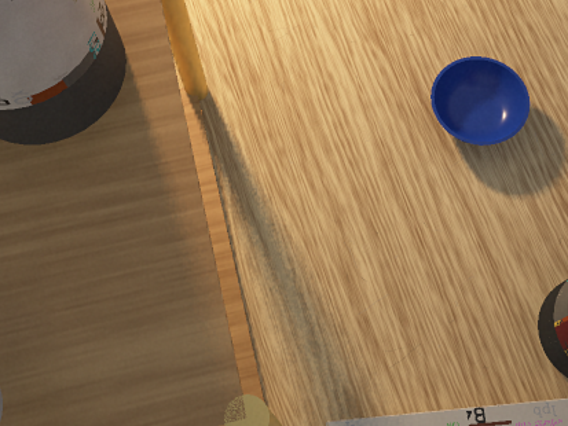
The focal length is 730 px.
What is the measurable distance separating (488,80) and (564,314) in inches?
8.81

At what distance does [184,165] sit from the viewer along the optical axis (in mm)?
365

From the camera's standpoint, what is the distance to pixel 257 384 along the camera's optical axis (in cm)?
55.6

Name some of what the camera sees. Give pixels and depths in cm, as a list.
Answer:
- bowl (480, 101): 63.2 cm

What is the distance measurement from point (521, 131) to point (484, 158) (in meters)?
0.04

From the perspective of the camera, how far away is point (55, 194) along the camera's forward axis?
0.36 meters

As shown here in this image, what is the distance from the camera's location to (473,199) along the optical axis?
60.7 cm

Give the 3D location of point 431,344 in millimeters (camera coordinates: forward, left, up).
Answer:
(571, -116, -103)

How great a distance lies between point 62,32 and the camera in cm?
30.6

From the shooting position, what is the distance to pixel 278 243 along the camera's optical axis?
60.1 cm

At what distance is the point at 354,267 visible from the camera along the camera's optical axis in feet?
1.94

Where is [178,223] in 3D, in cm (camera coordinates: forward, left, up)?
(35.5, 5.1, -0.5)

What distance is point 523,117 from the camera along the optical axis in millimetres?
602
